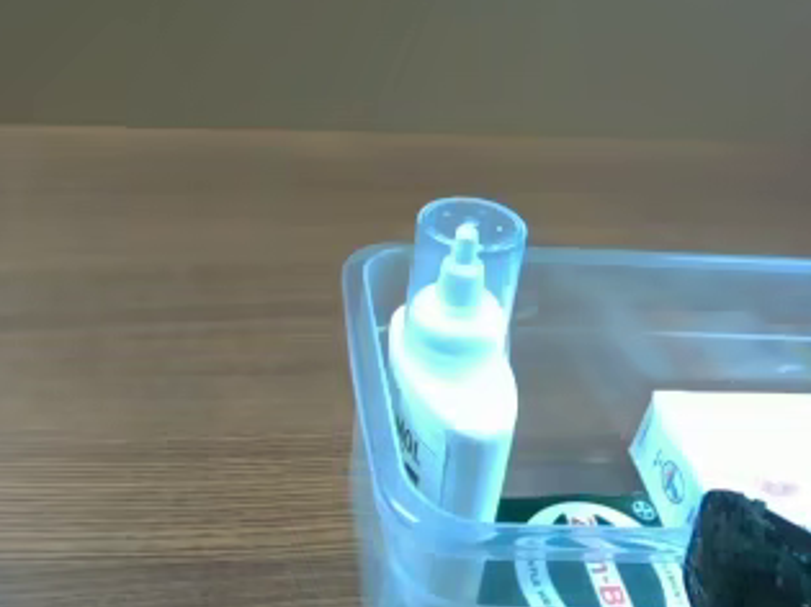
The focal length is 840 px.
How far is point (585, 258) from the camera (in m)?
0.30
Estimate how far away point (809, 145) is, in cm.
66.6
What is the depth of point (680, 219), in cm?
54.0
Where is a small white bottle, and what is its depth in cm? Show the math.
Location: (449, 327)
Edge pixels: (391, 356), (509, 361)
Size in the image = sqrt((509 - 391)^2 + (361 - 356)^2) = 118 px
True size: about 3.3 cm
Distance = focal length * true size / size in the image = 840 * 3.3 / 118 = 23.5 cm
